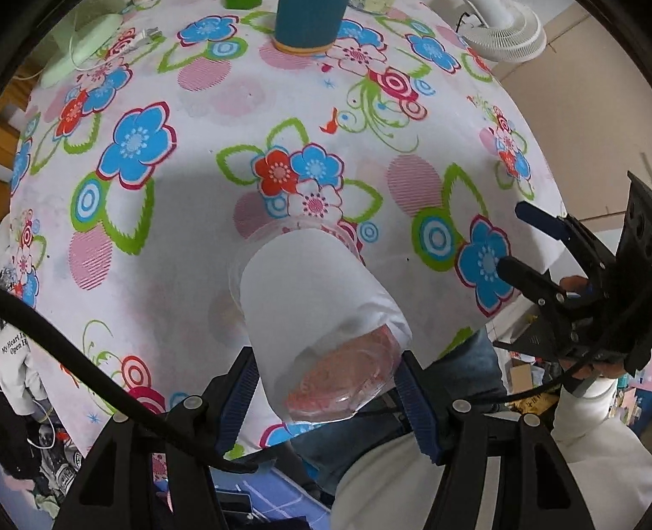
(1) What is the distance between the camera and the spot at x=217, y=214?
Solution: The depth is 177 millimeters.
(2) I need to know which is nearer the camera, the spot at x=177, y=396 or the spot at x=371, y=344.
Solution: The spot at x=371, y=344, I think.
(3) Checking: how far is the spot at x=358, y=130 from my camera right now?
Solution: I'd say 204 millimeters.
(4) In terms of distance from the camera, by what margin does the spot at x=331, y=441 exceed the spot at x=429, y=351?
Solution: The spot at x=331, y=441 is farther by 134 millimeters.
(5) How far off is the spot at x=429, y=351 from the spot at x=358, y=130?
Solution: Estimated: 199 millimeters.
